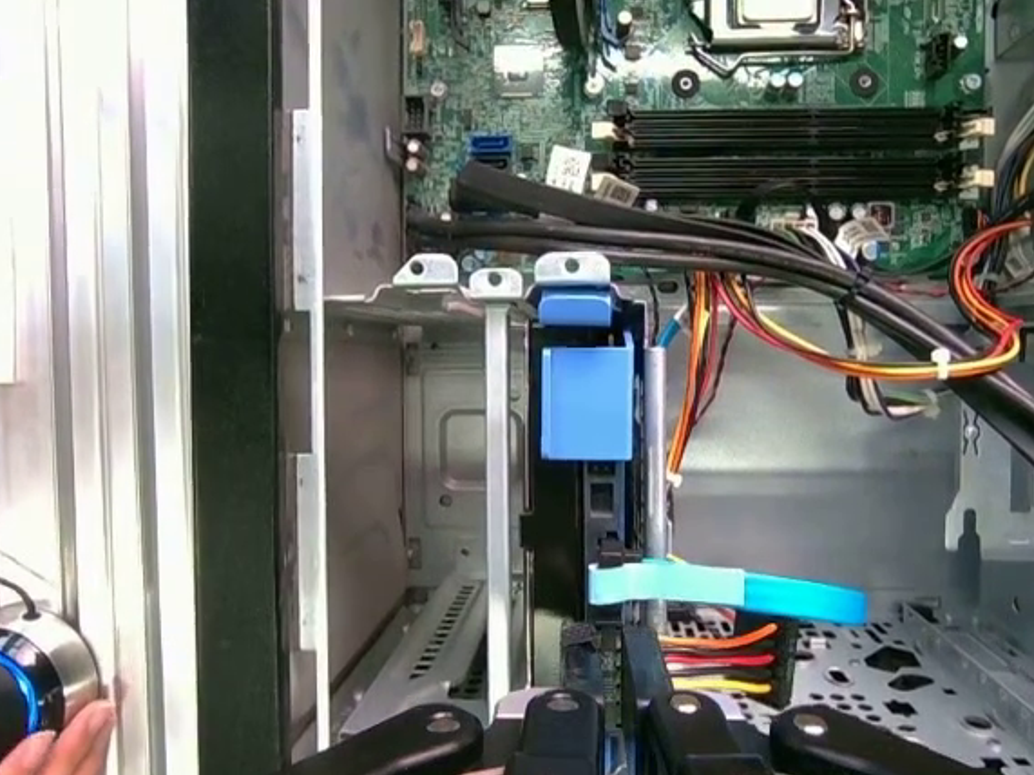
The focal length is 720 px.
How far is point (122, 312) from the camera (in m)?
0.333
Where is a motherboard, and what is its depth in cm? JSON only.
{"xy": [661, 67], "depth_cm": 30.3}
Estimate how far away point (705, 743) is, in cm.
9.6
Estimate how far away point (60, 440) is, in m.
0.339
